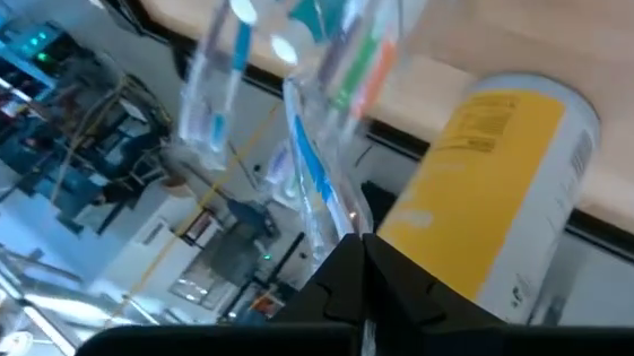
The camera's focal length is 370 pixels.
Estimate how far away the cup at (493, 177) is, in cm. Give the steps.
True span ~ 9.7 cm
Opposite edges: (435, 141), (564, 223)
Span in the image = sqrt((564 - 435)**2 + (223 - 141)**2) = 153 px
Distance = focal length * true span / span in the image = 370 * 9.7 / 153 = 23.5 cm
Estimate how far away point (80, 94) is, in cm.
388.7
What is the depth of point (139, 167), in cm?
390.4
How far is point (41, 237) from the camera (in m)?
3.548
